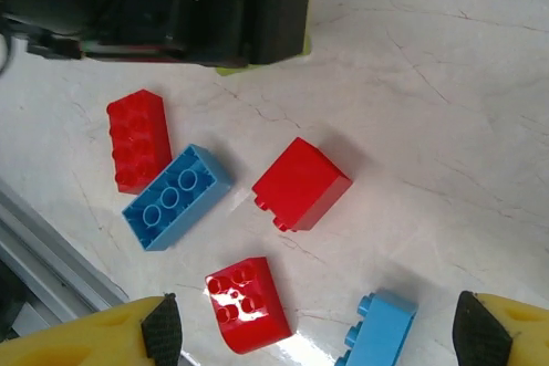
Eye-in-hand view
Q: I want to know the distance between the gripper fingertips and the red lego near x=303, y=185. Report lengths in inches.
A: 5.3
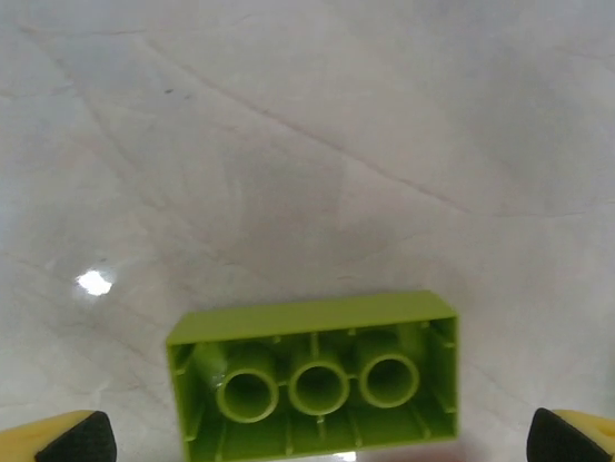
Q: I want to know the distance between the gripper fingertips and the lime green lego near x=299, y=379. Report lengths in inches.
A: 0.6
